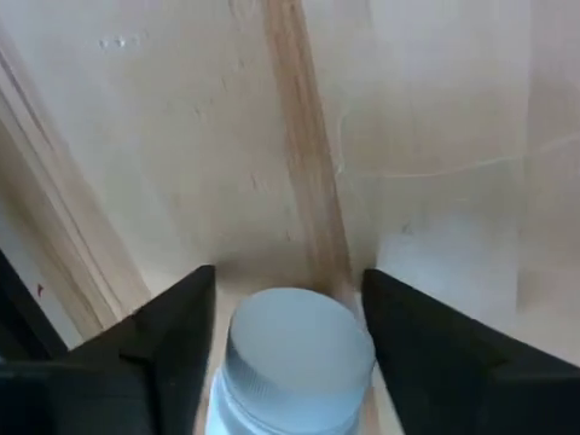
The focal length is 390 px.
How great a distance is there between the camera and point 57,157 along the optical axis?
9.6cm

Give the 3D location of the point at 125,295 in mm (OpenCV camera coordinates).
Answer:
(-52, 24, 118)

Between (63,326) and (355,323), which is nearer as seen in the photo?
(355,323)

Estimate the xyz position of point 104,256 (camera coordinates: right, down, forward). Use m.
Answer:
(-0.055, 0.012, 0.111)

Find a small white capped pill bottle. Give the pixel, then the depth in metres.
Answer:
[301,361], 0.087 metres

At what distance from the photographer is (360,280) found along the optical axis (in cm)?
11.4

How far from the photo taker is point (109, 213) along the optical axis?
0.342 ft

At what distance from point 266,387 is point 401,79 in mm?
72

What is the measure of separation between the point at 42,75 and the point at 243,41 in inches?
1.89

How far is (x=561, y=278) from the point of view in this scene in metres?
0.113

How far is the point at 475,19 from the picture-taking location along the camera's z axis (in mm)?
82

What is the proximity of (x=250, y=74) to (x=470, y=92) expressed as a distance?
0.159 ft

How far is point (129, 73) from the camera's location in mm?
87

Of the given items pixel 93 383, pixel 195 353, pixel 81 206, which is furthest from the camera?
pixel 81 206

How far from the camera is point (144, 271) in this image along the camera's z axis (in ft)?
0.373

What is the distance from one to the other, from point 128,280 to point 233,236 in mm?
37

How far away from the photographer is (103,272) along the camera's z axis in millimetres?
114

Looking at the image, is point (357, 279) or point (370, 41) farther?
point (357, 279)
